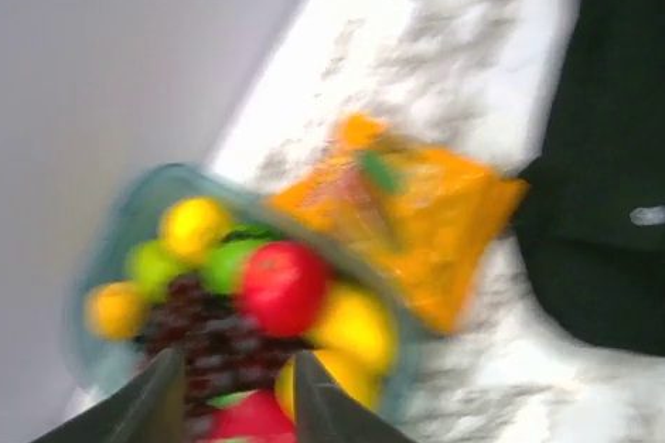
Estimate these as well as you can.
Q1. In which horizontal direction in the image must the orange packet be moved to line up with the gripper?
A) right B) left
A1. B

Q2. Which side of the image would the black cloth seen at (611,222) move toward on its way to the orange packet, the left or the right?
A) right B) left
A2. B

